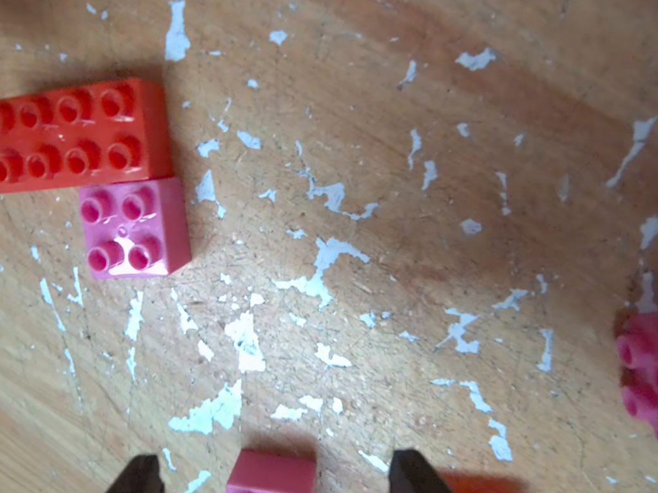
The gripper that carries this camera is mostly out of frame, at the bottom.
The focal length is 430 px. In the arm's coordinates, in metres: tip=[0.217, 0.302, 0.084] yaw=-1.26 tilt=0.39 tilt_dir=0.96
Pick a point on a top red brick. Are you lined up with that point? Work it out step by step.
Top red brick: at (73, 136)
Where the gripper would land: (322, 343)
Offset right in the picture: about -0.086 m
Offset up in the picture: about 0.072 m
Picture right, in the arm's axes = (cos(yaw), sin(yaw)) = (cos(-1.26), sin(-1.26)) = (0.306, -0.952)
Picture up, in the arm's axes = (-sin(yaw), cos(yaw)) = (0.952, 0.306)
Move = offset right * picture right + offset up * picture up = -0.086 * (0.306, -0.952) + 0.072 * (0.952, 0.306) = (0.042, 0.104) m
Goal = tip + move = (0.217, 0.302) + (0.042, 0.104) = (0.259, 0.406) m
Distance to move = sqrt(0.042^2 + 0.104^2) = 0.112 m
Lined up (within 0.02 m)? 0.112 >= 0.02, so no
